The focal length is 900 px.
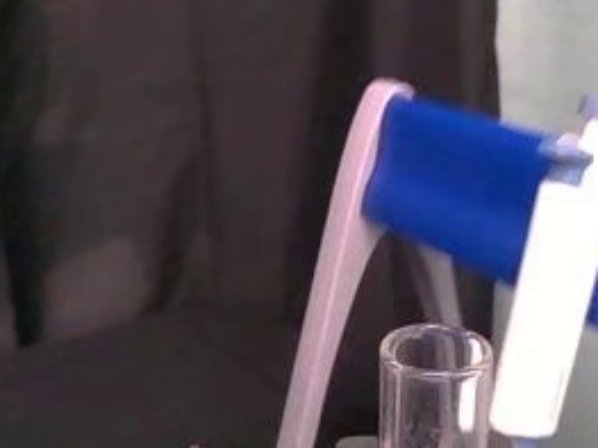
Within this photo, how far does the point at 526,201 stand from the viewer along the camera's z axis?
1.300ft

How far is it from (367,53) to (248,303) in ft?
0.870

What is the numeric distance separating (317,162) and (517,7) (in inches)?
10.27

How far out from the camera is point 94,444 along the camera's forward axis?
25.98 inches

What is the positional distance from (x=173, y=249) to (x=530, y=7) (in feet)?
1.389

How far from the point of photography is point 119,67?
0.764 m

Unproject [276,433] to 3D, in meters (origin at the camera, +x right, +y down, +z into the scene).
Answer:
(-0.016, 0.153, 0.668)

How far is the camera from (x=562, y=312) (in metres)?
0.343

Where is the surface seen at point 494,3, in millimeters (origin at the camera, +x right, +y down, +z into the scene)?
(196, -221, 879)

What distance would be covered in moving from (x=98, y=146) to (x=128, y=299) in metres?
0.149

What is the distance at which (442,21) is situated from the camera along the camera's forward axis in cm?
86.2

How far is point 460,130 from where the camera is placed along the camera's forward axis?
43.5 cm

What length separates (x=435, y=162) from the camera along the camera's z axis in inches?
17.68

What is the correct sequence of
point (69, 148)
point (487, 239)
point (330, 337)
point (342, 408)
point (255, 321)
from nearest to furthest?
point (487, 239) < point (330, 337) < point (342, 408) < point (69, 148) < point (255, 321)

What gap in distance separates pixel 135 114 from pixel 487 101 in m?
0.355

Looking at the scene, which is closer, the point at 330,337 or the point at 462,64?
the point at 330,337

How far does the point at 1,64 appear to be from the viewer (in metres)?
0.716

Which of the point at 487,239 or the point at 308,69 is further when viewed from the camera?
the point at 308,69

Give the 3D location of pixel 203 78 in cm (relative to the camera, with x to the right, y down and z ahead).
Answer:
(-8.4, -13.0, 80.0)

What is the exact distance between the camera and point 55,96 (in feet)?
2.451

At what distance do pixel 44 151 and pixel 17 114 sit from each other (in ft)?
0.126

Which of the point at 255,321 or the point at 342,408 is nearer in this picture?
the point at 342,408

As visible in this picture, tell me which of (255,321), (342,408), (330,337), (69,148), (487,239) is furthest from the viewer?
(255,321)
